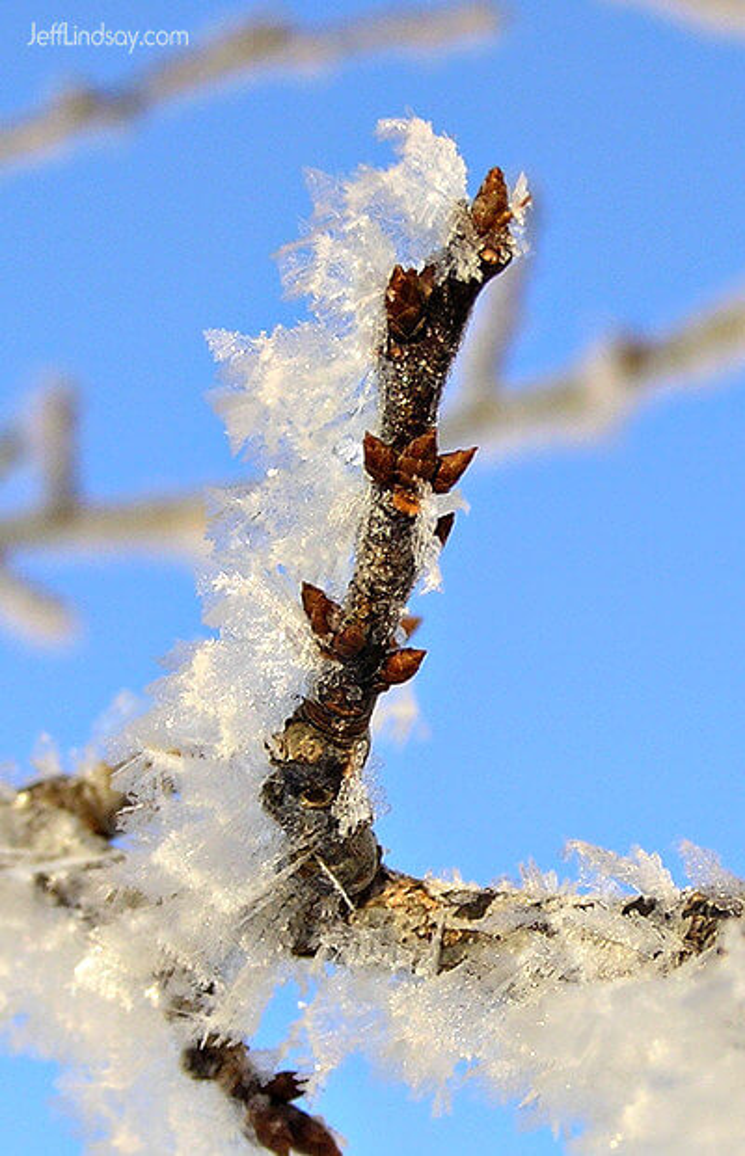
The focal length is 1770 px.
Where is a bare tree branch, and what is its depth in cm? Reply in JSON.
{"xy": [380, 561], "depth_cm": 10.8}
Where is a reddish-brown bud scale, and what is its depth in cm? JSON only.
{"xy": [408, 300], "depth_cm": 9.9}
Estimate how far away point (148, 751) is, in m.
0.121
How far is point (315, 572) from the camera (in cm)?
11.5
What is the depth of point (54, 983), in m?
0.117
